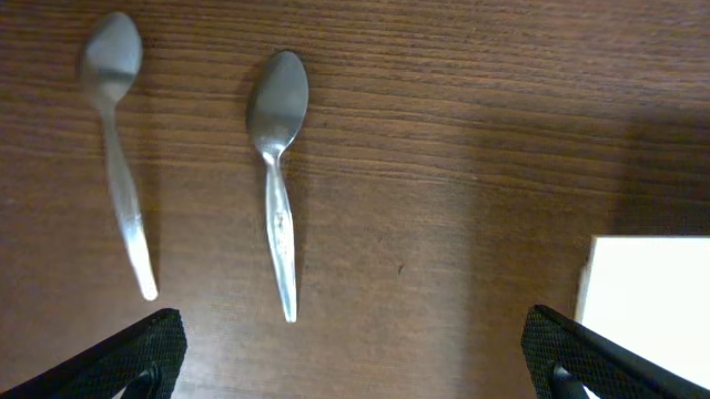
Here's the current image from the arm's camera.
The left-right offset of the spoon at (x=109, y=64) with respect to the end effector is 0.106 m left.
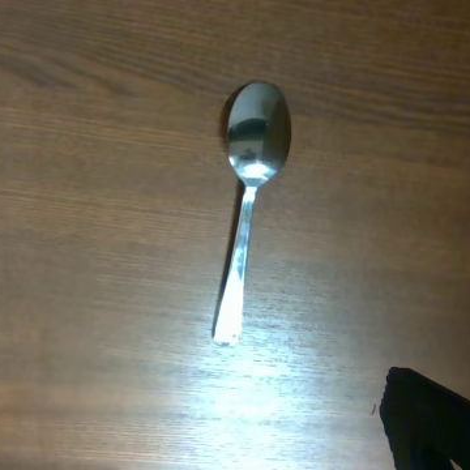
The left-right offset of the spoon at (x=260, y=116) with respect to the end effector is 0.052 m right.
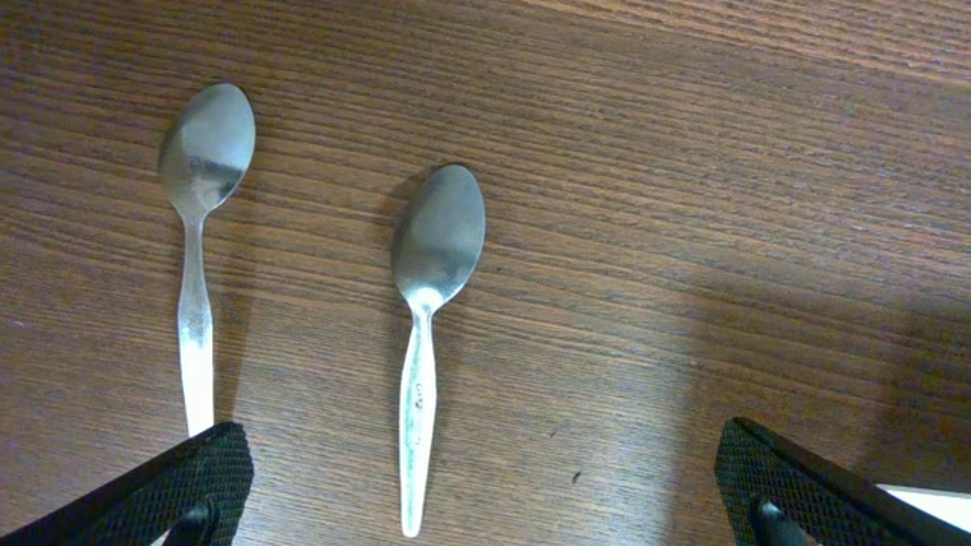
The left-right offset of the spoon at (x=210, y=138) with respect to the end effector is 0.083 m left.
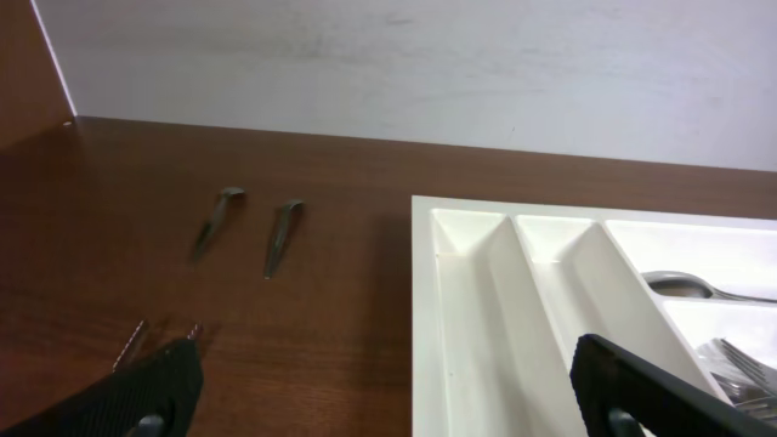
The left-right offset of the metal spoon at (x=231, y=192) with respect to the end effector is 0.184 m left.
